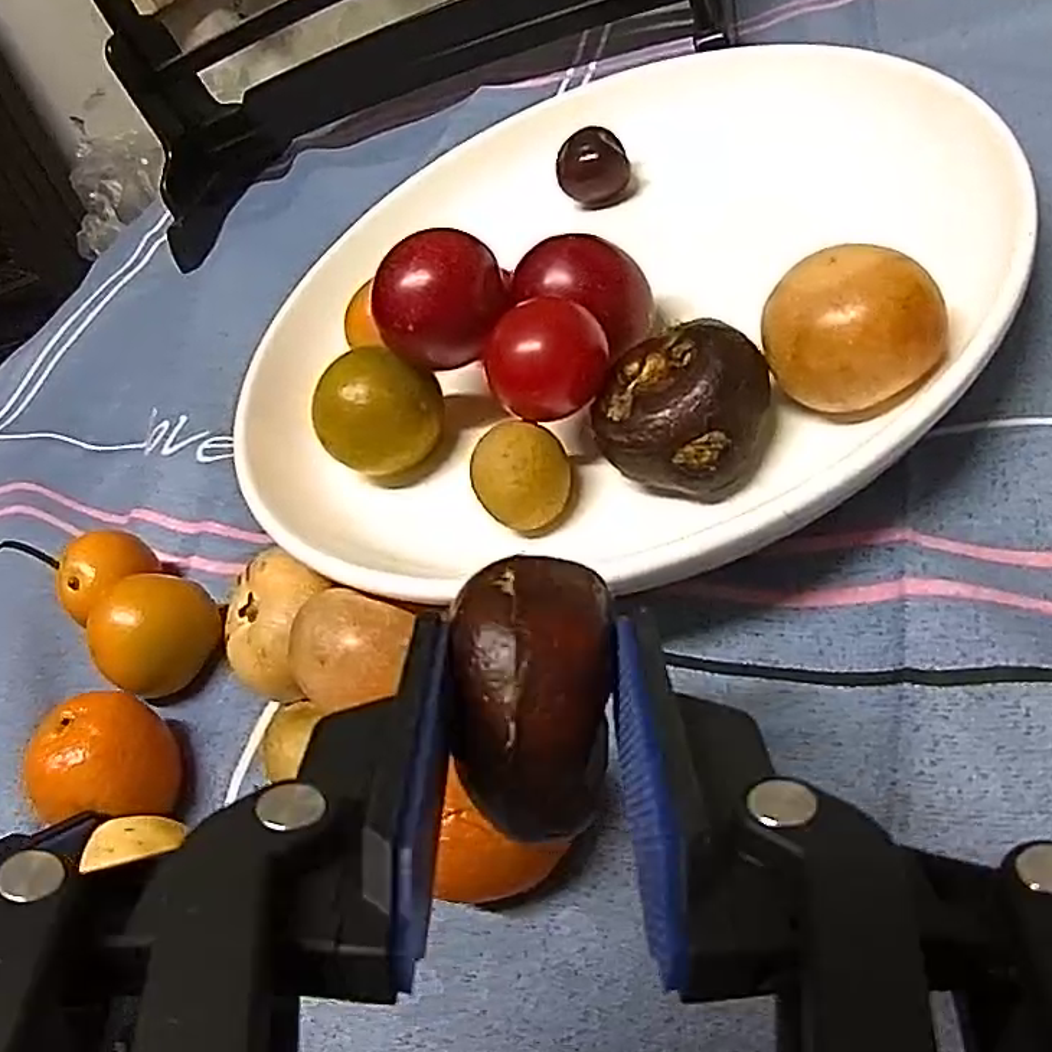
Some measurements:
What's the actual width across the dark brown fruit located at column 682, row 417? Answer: Looks like 4.3 cm.
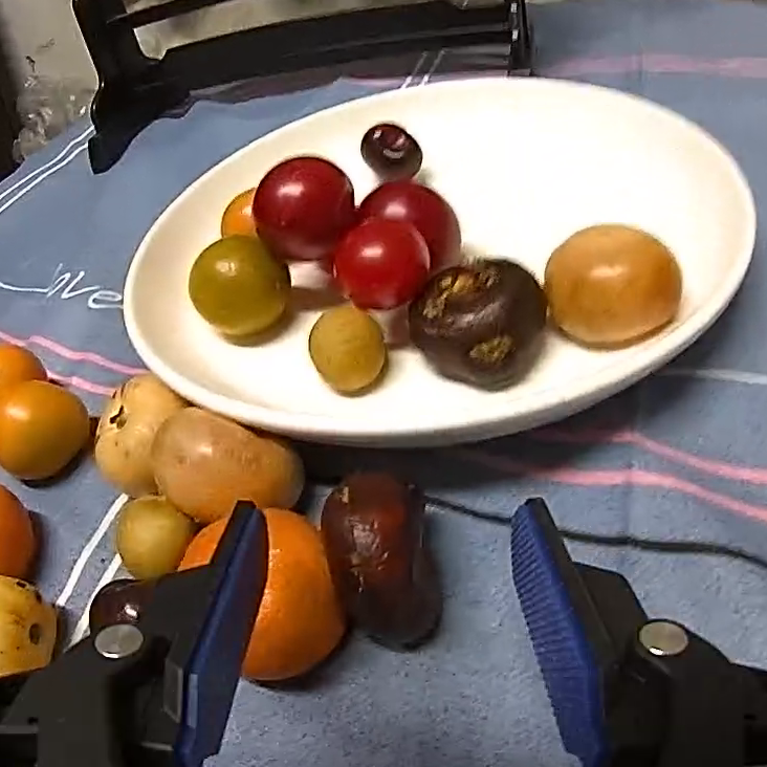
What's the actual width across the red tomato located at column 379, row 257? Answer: Looks like 3.1 cm.
